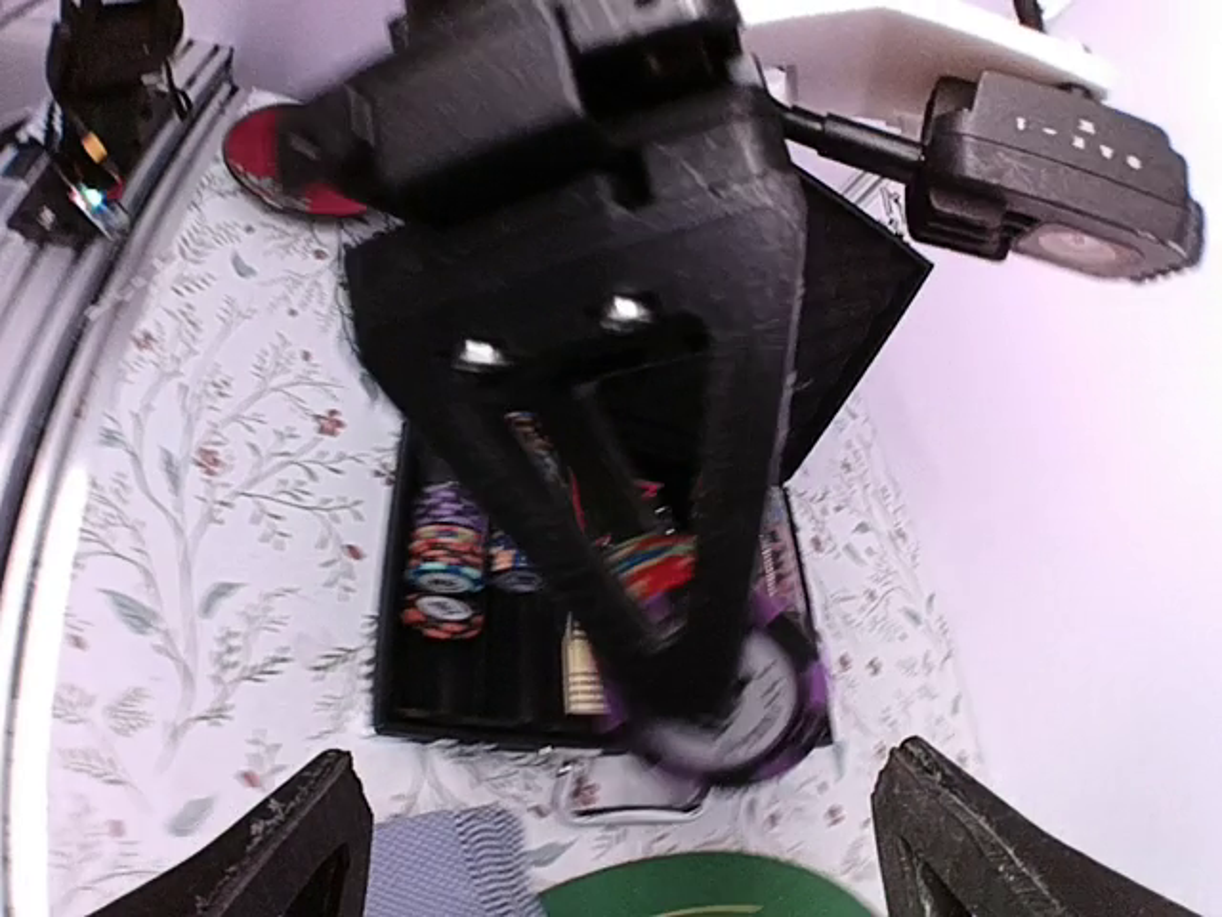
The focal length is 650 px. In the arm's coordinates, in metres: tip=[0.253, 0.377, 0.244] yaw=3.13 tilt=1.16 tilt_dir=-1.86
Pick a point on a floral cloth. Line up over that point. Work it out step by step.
Floral cloth: pixel (218, 635)
Where the gripper would land: (361, 829)
Gap right in the image ≈ -0.083 m
Gap up in the image ≈ 0.079 m
Image right, in the arm's axes = (cos(yaw), sin(yaw)) = (cos(3.13), sin(3.13)) = (-1.000, 0.012)
Image up, in the arm's axes = (-sin(yaw), cos(yaw)) = (-0.012, -1.000)
Move = gap right · image right + gap up · image up = -0.083 · (-1.000, 0.012) + 0.079 · (-0.012, -1.000) = (0.082, -0.080) m
New position = tip + move = (0.253, 0.377) + (0.082, -0.080) = (0.335, 0.297) m
Distance to move = √(0.082² + (-0.080)²) = 0.115 m
Lined up to begin with (within 0.02 m)? 0.115 ≥ 0.02, so no
